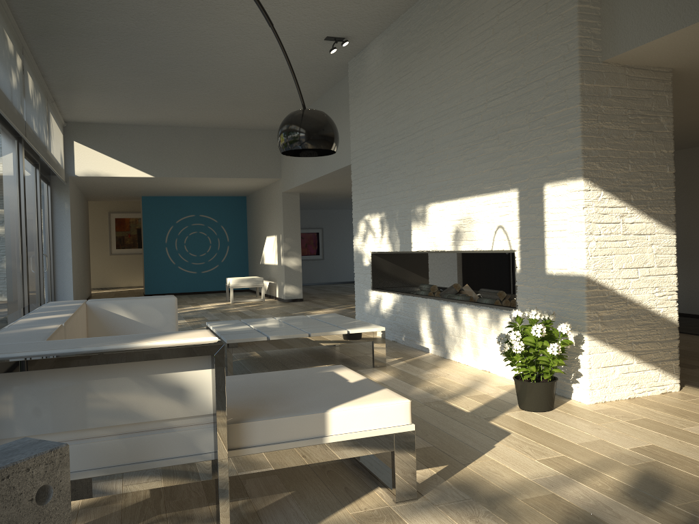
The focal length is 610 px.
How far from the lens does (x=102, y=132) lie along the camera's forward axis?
970cm

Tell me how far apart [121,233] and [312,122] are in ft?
50.1

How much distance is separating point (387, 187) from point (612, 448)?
12.1ft

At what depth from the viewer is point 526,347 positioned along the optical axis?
138 inches

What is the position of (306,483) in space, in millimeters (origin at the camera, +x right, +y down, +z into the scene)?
(-169, 910, 2402)

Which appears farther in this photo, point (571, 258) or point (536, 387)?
point (571, 258)

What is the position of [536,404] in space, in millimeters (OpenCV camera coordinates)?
(1022, 822, 3300)

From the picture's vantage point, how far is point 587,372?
3.44 m

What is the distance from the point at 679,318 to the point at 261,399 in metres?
6.20

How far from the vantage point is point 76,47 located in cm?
614

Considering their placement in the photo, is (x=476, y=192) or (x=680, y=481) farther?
(x=476, y=192)

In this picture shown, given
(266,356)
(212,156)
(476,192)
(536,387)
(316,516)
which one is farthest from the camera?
(212,156)

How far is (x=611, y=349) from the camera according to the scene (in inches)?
137

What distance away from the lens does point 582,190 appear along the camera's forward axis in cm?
342

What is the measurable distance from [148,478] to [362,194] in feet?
16.4

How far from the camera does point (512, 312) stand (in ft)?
11.2

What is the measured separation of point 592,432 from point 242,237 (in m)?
11.6

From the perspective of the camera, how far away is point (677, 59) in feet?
11.4

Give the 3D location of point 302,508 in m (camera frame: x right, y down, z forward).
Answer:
(-0.17, 0.91, 2.17)

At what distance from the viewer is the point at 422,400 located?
363 cm

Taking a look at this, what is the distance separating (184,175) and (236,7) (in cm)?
527

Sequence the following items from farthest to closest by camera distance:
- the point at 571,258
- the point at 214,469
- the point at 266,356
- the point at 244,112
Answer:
the point at 244,112 → the point at 266,356 → the point at 571,258 → the point at 214,469

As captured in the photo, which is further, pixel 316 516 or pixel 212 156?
pixel 212 156
